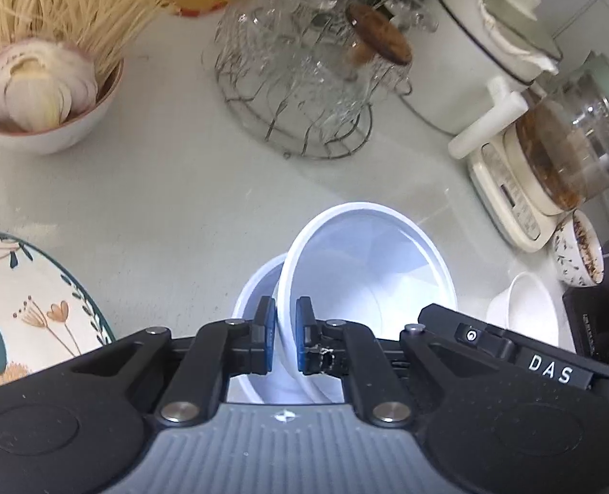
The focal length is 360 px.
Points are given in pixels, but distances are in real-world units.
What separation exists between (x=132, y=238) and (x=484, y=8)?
0.395m

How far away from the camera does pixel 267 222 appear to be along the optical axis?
0.923ft

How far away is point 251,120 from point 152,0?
140 millimetres

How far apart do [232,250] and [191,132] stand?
107 millimetres

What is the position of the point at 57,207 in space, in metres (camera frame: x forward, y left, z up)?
(0.210, 0.174, 0.025)

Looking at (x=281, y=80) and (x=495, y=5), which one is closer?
(x=281, y=80)

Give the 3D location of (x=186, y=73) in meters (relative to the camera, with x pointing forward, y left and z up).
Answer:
(0.296, 0.110, 0.162)

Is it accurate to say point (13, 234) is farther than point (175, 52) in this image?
No

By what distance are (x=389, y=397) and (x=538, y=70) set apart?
1.378 ft

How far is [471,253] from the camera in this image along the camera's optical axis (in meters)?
0.379

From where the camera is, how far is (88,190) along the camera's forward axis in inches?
8.85

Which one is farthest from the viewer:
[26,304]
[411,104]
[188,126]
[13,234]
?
[411,104]

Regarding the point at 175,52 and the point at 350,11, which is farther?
the point at 175,52

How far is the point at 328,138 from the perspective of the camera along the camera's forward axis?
335 millimetres

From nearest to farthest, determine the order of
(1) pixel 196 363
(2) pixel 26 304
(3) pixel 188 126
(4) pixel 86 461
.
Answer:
1. (4) pixel 86 461
2. (1) pixel 196 363
3. (2) pixel 26 304
4. (3) pixel 188 126

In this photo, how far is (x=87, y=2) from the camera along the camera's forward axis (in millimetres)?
164

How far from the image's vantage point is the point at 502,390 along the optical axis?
64 mm

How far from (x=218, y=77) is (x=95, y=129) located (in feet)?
0.418

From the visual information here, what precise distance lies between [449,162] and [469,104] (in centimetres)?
7.9

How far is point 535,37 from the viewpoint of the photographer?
286 mm

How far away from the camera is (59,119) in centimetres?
16.5

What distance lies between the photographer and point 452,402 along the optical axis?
6.2 cm

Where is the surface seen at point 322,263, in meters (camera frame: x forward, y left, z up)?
(0.194, -0.010, -0.009)
